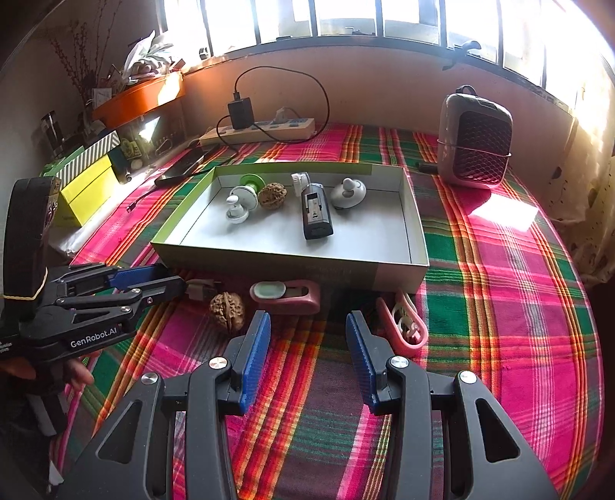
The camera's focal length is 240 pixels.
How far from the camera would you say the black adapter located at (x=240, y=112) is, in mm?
It's about 416 mm away.
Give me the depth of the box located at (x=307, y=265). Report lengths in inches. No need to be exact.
The camera is 7 in from the box located at (x=307, y=265).
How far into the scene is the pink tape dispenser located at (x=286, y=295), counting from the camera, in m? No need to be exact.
I'd estimate 0.16 m.
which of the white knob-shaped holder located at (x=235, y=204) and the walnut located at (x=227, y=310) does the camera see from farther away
That's the white knob-shaped holder.
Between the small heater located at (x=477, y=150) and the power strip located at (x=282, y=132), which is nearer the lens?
Looks like the small heater.
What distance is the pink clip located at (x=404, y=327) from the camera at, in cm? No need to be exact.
15 cm, roughly.
